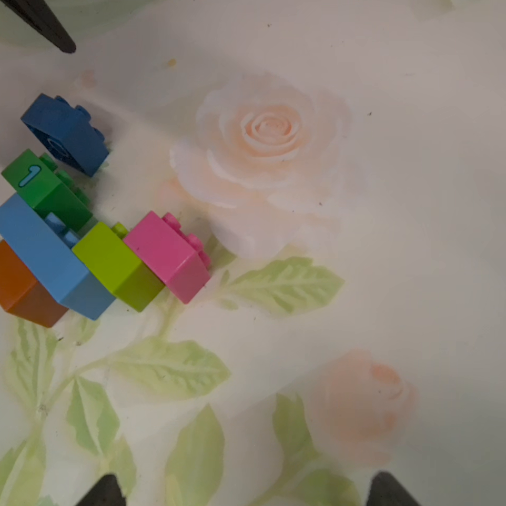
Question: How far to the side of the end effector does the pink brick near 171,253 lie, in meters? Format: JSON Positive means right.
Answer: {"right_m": -0.035}

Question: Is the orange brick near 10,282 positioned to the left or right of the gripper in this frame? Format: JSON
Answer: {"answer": "left"}

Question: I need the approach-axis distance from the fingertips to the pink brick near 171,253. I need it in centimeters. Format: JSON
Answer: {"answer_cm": 8.6}

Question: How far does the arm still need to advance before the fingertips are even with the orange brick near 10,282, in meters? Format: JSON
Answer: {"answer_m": 0.086}

